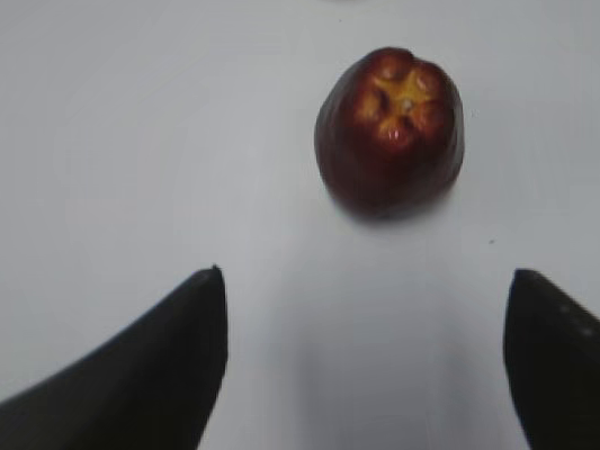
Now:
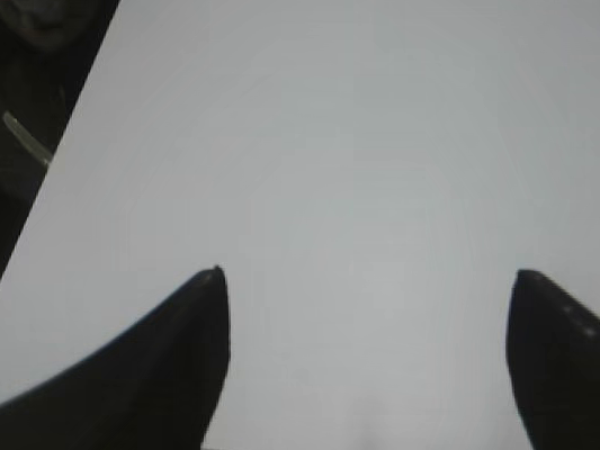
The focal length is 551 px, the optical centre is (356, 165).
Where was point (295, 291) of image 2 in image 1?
out of view
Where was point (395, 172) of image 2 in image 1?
hidden
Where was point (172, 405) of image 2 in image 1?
on the gripper
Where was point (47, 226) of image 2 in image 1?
out of view
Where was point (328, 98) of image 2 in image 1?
[76, 232]
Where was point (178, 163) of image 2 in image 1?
out of view
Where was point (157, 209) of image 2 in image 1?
out of view
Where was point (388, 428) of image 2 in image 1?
out of view
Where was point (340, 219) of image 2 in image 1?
hidden
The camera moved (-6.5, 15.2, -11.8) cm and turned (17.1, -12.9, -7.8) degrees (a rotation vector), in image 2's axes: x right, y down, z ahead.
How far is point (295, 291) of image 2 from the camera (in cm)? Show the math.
Same point in image 1: out of view, so can't triangulate
Depth by eye: about 33.5 cm
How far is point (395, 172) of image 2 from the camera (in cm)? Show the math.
Same point in image 1: hidden, so can't triangulate
Depth by eye: about 36.7 cm
